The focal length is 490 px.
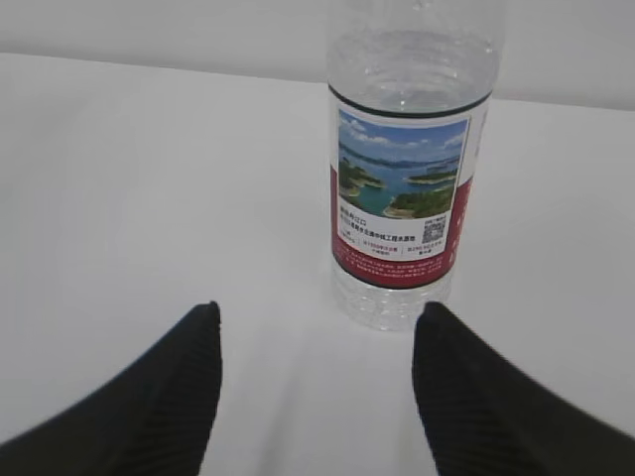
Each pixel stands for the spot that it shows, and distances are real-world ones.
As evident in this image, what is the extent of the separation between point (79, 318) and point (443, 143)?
0.680ft

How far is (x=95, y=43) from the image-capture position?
1.737 ft

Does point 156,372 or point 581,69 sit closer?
point 156,372

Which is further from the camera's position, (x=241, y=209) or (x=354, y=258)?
(x=241, y=209)

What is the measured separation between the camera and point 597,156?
36.2cm

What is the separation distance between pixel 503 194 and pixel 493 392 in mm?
272

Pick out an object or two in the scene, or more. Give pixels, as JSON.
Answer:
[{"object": "Nongfu Spring water bottle", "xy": [407, 189]}]

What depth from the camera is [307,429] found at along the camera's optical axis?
0.689 feet

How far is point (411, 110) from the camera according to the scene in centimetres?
16.5

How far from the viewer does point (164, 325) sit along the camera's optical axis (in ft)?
0.833

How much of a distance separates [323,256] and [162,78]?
0.296 m

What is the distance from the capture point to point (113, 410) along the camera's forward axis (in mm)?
75

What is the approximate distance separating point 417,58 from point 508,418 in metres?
0.121

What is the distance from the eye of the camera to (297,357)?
23.7 centimetres

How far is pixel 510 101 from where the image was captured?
431mm

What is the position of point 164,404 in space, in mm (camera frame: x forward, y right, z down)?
(81, -26, 30)

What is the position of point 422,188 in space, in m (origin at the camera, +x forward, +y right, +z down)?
(0.185, 0.039, -0.012)
